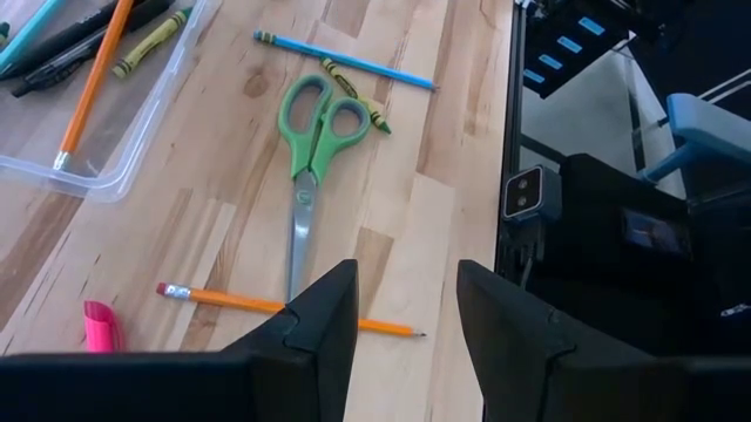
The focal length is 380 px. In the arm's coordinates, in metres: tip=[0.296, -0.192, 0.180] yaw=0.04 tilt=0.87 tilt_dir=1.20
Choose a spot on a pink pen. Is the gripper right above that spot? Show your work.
Pink pen: at (106, 341)
Spot straight below the gripper: (282, 341)
Offset right in the picture ≈ -0.100 m
Offset up in the picture ≈ -0.005 m
Picture right, in the arm's axes = (cos(yaw), sin(yaw)) = (cos(0.04), sin(0.04)) = (0.999, 0.040)
Picture up, in the arm's axes = (-sin(yaw), cos(yaw)) = (-0.040, 0.999)
Move = offset right * picture right + offset up * picture up = -0.100 * (0.999, 0.040) + (-0.005) * (-0.040, 0.999) = (-0.100, -0.009) m
Goal = tip + move = (0.296, -0.192) + (-0.100, -0.009) = (0.196, -0.201) m
Length of the move = sqrt((-0.100)^2 + (-0.009)^2) = 0.100 m
Lined up (within 0.02 m)? 0.100 >= 0.02, so no
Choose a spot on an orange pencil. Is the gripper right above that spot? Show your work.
Orange pencil: at (204, 297)
Spot straight below the gripper: (282, 341)
Offset right in the picture ≈ -0.053 m
Offset up in the picture ≈ 0.025 m
Picture right, in the arm's axes = (cos(yaw), sin(yaw)) = (cos(0.04), sin(0.04)) = (0.999, 0.040)
Picture up, in the arm's axes = (-sin(yaw), cos(yaw)) = (-0.040, 0.999)
Move = offset right * picture right + offset up * picture up = -0.053 * (0.999, 0.040) + 0.025 * (-0.040, 0.999) = (-0.054, 0.023) m
Goal = tip + move = (0.296, -0.192) + (-0.054, 0.023) = (0.242, -0.169) m
Length of the move = sqrt((-0.054)^2 + 0.023^2) = 0.059 m
Lined up (within 0.02 m)? 0.059 >= 0.02, so no
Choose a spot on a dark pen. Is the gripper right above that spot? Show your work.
Dark pen: at (63, 65)
Spot straight below the gripper: (282, 341)
Offset right in the picture ≈ -0.168 m
Offset up in the picture ≈ 0.173 m
Picture right, in the arm's axes = (cos(yaw), sin(yaw)) = (cos(0.04), sin(0.04)) = (0.999, 0.040)
Picture up, in the arm's axes = (-sin(yaw), cos(yaw)) = (-0.040, 0.999)
Move = offset right * picture right + offset up * picture up = -0.168 * (0.999, 0.040) + 0.173 * (-0.040, 0.999) = (-0.175, 0.166) m
Goal = tip + move = (0.296, -0.192) + (-0.175, 0.166) = (0.121, -0.026) m
Length of the move = sqrt((-0.175)^2 + 0.166^2) = 0.241 m
Lined up (within 0.02 m)? 0.241 >= 0.02, so no
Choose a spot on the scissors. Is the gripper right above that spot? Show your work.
Scissors: at (317, 142)
Spot straight below the gripper: (282, 341)
Offset right in the picture ≈ 0.010 m
Offset up in the picture ≈ 0.157 m
Picture right, in the arm's axes = (cos(yaw), sin(yaw)) = (cos(0.04), sin(0.04)) = (0.999, 0.040)
Picture up, in the arm's axes = (-sin(yaw), cos(yaw)) = (-0.040, 0.999)
Move = offset right * picture right + offset up * picture up = 0.010 * (0.999, 0.040) + 0.157 * (-0.040, 0.999) = (0.004, 0.157) m
Goal = tip + move = (0.296, -0.192) + (0.004, 0.157) = (0.300, -0.035) m
Length of the move = sqrt(0.004^2 + 0.157^2) = 0.157 m
Lined up (within 0.02 m)? 0.157 >= 0.02, so no
